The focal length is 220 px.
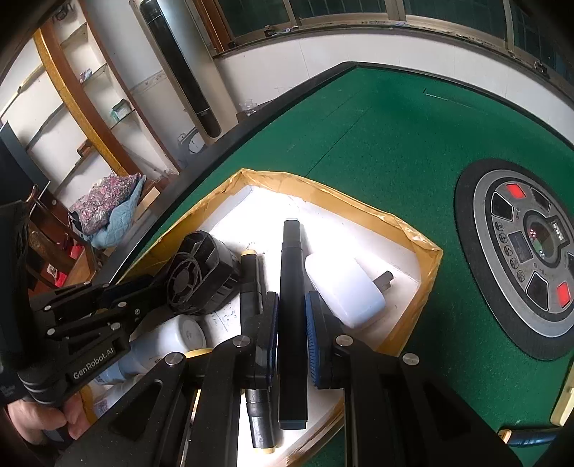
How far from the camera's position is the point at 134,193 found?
1.174 metres

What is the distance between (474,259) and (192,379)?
7.53 inches

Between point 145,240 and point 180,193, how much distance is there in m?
0.073

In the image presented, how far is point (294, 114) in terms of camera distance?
0.309 m

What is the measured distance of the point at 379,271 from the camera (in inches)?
5.57

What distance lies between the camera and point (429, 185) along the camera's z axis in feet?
0.564

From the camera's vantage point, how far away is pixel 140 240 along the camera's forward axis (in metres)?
0.227

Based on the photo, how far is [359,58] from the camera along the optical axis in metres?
0.850

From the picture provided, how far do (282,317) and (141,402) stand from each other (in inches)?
3.21

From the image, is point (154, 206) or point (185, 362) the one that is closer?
point (185, 362)

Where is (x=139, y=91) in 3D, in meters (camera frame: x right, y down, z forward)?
(-1.178, -1.196, 1.121)

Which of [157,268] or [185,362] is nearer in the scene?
[185,362]

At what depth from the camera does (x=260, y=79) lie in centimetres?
129.9

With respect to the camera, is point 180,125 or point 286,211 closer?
point 286,211

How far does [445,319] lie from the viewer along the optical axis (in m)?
0.113

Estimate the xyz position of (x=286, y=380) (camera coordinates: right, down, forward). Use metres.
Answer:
(-0.001, 0.067, 0.093)

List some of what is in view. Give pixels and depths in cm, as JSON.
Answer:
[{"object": "white charger", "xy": [344, 287], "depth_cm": 10.9}]

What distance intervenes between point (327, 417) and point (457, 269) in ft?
0.439
